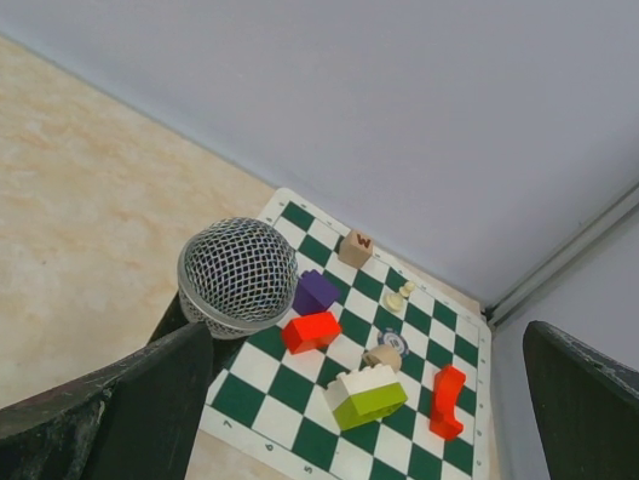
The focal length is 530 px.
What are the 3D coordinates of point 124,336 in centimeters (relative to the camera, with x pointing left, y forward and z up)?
(15.1, 42.4, -7.5)

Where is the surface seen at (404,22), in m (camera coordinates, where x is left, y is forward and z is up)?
(-0.089, 0.543, 0.225)

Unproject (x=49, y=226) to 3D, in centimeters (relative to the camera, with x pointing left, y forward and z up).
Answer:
(22.2, 46.1, 1.1)

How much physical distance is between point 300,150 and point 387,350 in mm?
266

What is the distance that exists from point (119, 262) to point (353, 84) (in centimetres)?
30.9

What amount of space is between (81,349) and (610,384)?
0.39 metres

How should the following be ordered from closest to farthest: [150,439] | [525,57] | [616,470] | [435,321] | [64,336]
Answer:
[616,470] → [150,439] → [64,336] → [525,57] → [435,321]

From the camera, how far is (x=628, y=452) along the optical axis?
0.08 meters

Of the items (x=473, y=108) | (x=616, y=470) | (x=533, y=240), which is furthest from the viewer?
(x=533, y=240)

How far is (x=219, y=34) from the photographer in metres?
0.58

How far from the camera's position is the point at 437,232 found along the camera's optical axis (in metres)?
0.69

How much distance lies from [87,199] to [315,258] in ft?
0.77

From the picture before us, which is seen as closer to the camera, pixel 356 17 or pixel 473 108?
pixel 356 17

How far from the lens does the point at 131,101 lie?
643 millimetres

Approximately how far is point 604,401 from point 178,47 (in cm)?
59.5

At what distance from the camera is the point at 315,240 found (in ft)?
2.05

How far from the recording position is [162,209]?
537 mm

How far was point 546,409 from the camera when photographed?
0.12 m

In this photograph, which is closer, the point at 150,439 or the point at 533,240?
the point at 150,439

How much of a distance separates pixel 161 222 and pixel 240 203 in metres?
0.10

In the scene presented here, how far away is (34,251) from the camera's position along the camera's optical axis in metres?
0.44

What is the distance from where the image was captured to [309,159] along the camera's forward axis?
0.65 metres

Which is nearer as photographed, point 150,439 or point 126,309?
point 150,439
